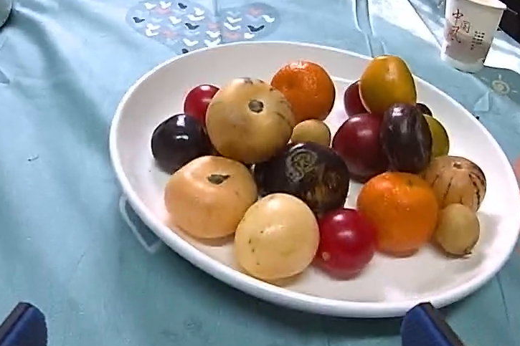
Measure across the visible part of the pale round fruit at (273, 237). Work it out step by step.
Real size ≈ 3.8 cm
Edges: (234, 237), (318, 237)
Apparent size = 318 - 234 = 84 px
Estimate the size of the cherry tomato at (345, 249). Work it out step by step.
Real size ≈ 3.4 cm
Edges: (341, 279), (351, 209)
Apparent size = sqrt((351 - 341)^2 + (279 - 209)^2) = 71 px
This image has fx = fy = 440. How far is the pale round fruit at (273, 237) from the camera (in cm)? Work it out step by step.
Distance = focal length * real size / apparent size = 440 * 3.8 / 84 = 19.9 cm
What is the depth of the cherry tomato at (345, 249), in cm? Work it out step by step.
Distance = focal length * real size / apparent size = 440 * 3.4 / 71 = 21.1 cm
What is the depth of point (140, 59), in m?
0.389
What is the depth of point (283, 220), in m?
0.190
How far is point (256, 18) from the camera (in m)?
0.472
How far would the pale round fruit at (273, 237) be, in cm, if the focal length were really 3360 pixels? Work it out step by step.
Distance = focal length * real size / apparent size = 3360 * 3.8 / 84 = 152.0 cm
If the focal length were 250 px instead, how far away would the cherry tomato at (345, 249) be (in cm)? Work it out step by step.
Distance = focal length * real size / apparent size = 250 * 3.4 / 71 = 12.0 cm
